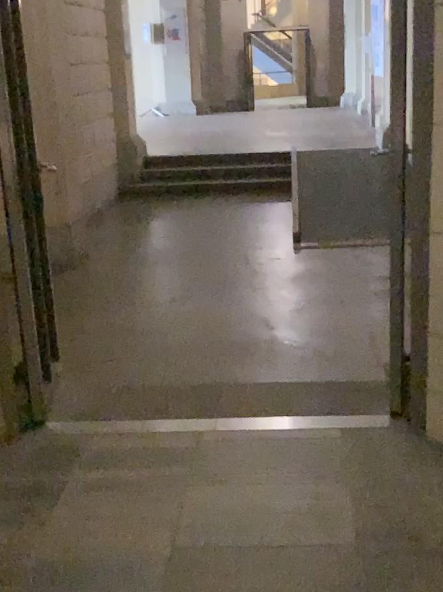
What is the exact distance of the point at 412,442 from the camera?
4061 millimetres

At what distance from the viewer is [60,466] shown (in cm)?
401

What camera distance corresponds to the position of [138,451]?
13.5 ft

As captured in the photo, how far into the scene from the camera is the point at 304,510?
11.5 feet

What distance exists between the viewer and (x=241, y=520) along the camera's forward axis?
3471 millimetres

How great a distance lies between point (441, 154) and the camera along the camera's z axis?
154 inches

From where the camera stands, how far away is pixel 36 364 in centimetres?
479
